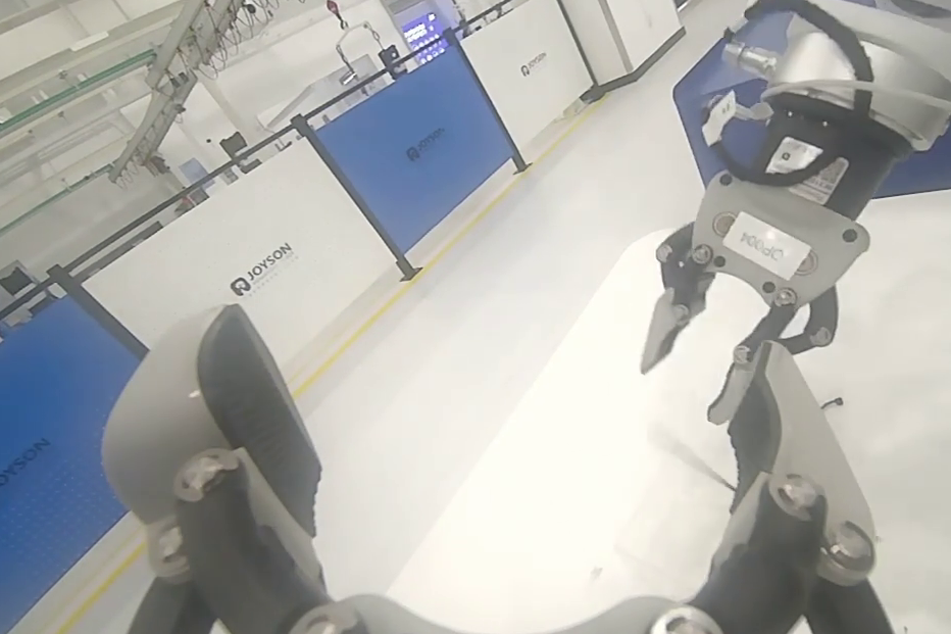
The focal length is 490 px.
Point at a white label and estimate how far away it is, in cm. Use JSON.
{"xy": [752, 239], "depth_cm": 23.1}
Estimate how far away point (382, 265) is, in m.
3.258
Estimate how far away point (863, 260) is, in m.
0.464
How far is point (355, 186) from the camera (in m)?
3.086
